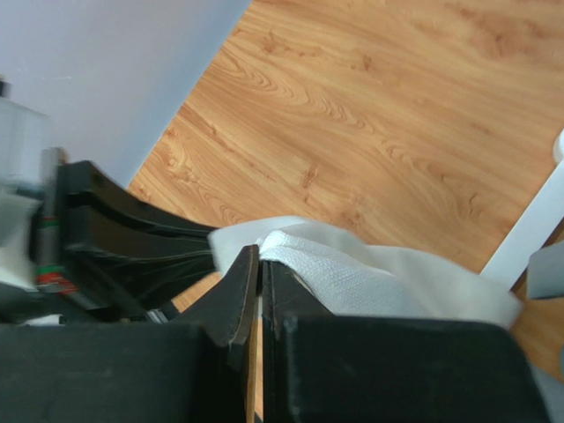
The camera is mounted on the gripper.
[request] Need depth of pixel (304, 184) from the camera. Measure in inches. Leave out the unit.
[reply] 21.2
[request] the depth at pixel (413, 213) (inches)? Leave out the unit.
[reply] 18.0
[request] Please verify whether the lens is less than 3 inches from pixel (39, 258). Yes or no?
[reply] no
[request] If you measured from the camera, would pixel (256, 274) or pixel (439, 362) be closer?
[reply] pixel (439, 362)
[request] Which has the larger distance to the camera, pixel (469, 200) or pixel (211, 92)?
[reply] pixel (211, 92)
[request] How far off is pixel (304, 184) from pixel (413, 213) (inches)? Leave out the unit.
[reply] 6.0
